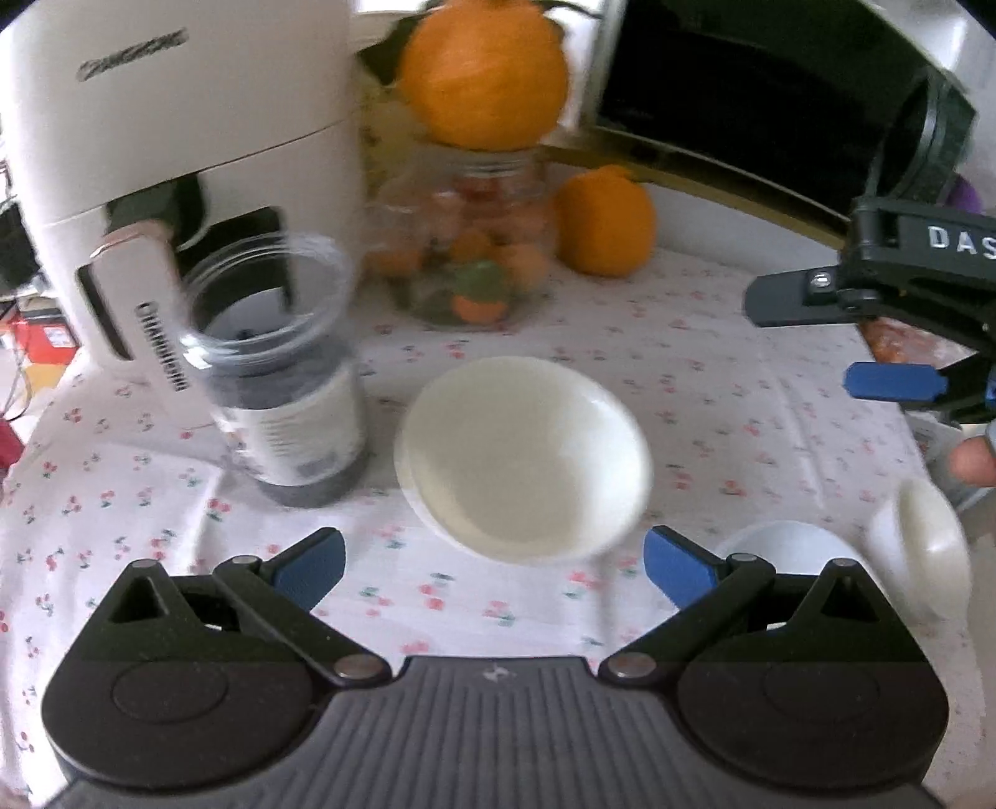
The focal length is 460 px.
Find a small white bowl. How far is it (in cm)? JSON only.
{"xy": [516, 456], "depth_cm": 25.4}
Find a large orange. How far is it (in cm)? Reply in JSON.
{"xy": [482, 74], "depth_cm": 17.5}
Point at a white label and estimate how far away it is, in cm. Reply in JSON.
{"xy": [309, 439], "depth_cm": 18.3}
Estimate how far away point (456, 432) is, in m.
0.24
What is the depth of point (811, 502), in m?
0.28
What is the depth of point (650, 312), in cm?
37.1
